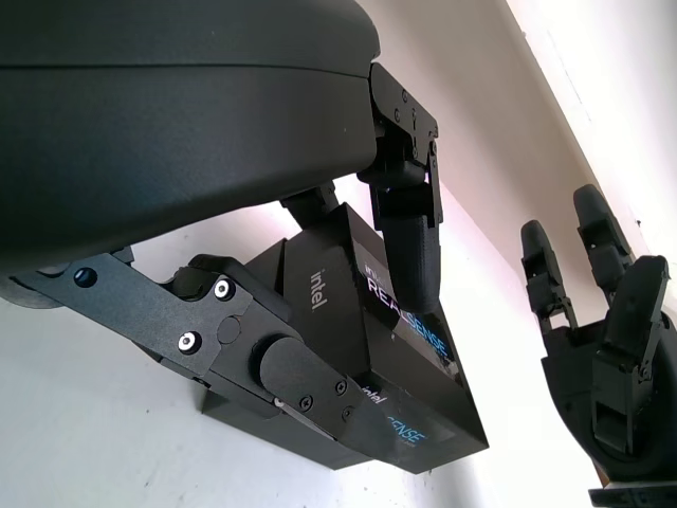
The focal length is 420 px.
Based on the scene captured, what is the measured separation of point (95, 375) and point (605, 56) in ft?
2.328

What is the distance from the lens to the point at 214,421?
7.21 inches

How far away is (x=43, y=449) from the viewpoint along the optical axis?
133mm

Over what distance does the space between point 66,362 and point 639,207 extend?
2.943 ft

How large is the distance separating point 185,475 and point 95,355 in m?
0.059

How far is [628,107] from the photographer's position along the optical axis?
0.630 m

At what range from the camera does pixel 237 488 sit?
0.180 meters

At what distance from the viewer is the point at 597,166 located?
0.698 m

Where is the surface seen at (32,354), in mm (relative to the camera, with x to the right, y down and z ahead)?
(-105, 35, 141)

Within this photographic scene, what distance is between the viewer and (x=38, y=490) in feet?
0.421

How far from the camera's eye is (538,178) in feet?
2.370

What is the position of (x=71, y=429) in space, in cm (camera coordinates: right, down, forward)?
(-9.1, 6.1, 14.1)

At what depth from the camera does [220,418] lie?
18.3cm

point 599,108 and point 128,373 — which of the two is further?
point 599,108

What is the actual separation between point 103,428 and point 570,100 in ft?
2.321

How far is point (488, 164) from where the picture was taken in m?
0.707

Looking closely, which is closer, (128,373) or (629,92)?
(128,373)

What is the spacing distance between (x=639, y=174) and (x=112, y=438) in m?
0.846

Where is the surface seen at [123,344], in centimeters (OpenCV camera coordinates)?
(-8.6, 3.8, 16.6)
